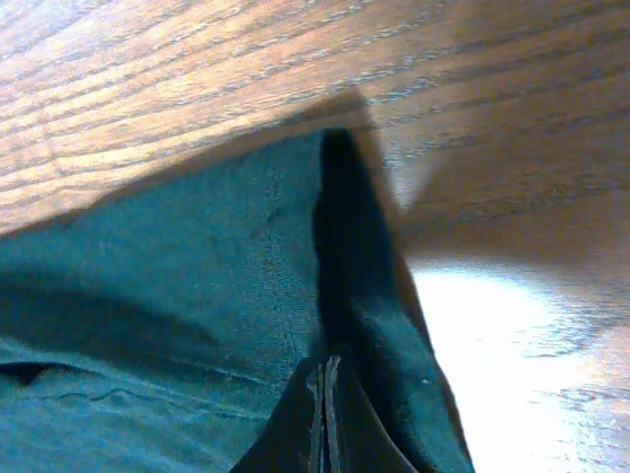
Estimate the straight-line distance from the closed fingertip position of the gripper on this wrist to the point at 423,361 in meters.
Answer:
0.037

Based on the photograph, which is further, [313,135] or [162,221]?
[162,221]

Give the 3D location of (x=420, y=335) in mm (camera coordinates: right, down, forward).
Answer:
(29, 27, 118)

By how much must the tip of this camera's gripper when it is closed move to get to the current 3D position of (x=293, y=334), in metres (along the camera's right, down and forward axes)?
(-0.008, -0.005, 0.034)

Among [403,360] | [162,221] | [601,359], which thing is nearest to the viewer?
[601,359]

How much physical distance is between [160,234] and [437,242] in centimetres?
8.9

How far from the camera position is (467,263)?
4.15 inches

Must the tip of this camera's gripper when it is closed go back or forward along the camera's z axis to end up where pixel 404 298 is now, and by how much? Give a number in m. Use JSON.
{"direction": "forward", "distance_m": 0.021}

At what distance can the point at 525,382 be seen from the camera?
0.356 feet

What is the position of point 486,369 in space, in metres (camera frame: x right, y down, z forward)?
(0.046, 0.035, 0.112)

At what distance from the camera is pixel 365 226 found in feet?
0.369

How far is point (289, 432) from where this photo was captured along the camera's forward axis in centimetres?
6.2

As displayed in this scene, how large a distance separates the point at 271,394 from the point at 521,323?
81 mm

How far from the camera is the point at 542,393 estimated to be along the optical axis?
107 mm

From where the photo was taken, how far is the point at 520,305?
0.103 metres

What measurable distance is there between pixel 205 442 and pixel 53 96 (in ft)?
0.456

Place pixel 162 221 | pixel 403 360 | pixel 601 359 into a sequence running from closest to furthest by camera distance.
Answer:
pixel 601 359, pixel 403 360, pixel 162 221

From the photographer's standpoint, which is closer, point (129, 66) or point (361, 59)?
point (361, 59)

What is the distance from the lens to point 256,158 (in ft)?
0.395

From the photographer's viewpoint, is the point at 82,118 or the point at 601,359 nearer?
the point at 601,359

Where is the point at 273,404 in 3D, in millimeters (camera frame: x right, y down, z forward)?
(-14, 55, 141)

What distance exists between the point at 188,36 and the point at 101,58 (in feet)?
0.119

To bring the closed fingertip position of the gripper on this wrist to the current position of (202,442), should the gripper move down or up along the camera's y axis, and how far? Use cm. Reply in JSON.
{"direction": "down", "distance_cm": 4.5}

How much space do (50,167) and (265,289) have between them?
0.103 meters

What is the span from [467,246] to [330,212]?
36 mm

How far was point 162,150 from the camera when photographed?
0.137 metres

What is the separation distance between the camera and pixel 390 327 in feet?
0.386
